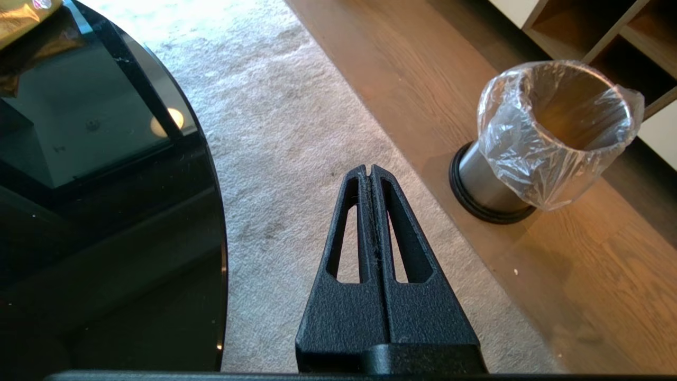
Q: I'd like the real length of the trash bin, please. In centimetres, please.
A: 35.8 cm.
